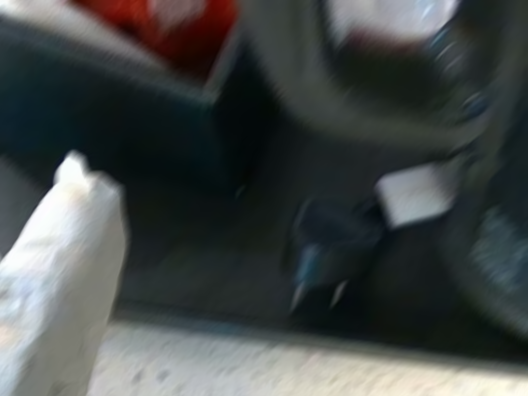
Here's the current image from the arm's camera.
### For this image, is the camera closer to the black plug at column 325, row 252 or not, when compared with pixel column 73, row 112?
yes

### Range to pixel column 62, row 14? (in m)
It's about 0.26 meters away.

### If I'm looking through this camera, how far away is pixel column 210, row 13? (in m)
Roughly 0.30 meters from the viewpoint.

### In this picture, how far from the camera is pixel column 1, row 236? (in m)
Pixel column 1, row 236 sits about 0.27 meters away.

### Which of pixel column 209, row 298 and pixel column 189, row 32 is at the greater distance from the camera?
The farther one is pixel column 189, row 32.

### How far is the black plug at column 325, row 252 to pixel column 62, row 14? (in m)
They're about 0.13 meters apart.

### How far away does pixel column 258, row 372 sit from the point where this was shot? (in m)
0.22 meters from the camera.

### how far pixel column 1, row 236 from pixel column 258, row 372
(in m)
That's roughly 0.12 meters.

